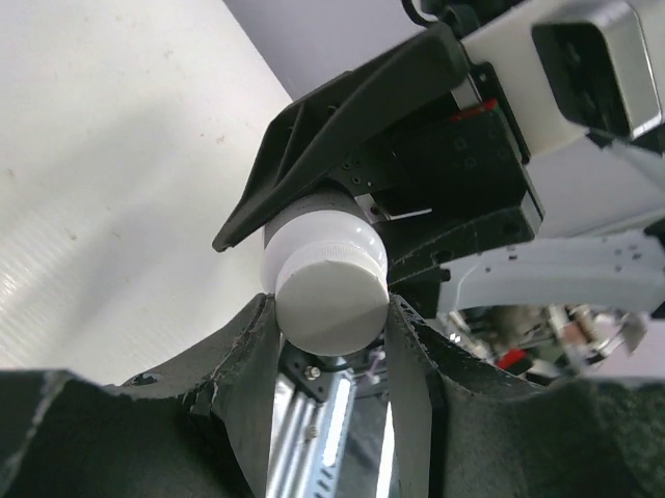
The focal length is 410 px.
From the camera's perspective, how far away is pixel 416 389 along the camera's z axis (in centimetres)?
6.4

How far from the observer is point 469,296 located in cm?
37.3

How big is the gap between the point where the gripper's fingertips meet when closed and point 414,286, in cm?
22.5

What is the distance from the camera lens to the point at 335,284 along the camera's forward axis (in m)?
0.13

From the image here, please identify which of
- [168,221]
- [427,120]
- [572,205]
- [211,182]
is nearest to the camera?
[427,120]

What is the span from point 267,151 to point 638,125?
0.15 metres

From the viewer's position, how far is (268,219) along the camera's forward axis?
0.17 m

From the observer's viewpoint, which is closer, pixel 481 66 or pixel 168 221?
pixel 481 66

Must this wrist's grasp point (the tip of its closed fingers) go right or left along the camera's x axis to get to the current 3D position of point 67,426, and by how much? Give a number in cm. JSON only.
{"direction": "left", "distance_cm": 2.1}

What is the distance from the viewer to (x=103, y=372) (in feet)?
0.81

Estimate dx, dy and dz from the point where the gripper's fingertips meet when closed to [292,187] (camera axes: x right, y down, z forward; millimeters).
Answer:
(-17, -45, 19)

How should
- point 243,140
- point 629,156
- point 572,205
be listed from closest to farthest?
1. point 629,156
2. point 243,140
3. point 572,205

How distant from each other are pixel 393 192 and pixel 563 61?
102 mm

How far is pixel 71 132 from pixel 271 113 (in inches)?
10.88

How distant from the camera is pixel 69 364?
0.767 feet

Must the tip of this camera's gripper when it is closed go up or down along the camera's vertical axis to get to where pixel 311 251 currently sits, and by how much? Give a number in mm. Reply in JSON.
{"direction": "up", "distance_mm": 19}

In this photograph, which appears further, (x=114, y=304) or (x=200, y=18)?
(x=200, y=18)

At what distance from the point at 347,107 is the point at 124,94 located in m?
0.27

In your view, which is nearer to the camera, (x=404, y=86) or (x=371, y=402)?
(x=404, y=86)

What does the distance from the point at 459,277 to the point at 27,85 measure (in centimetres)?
35.8

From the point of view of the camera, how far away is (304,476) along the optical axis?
1.167 feet

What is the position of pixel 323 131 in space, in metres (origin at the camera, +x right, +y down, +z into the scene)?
(-0.004, -0.049, 0.162)

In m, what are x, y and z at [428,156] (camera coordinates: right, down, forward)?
(0.044, -0.044, 0.185)

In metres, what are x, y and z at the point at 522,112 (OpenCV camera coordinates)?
(0.078, -0.058, 0.167)

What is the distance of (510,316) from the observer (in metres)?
1.81

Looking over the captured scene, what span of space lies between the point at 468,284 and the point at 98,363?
0.29 meters

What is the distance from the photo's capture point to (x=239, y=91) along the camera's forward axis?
1.574ft
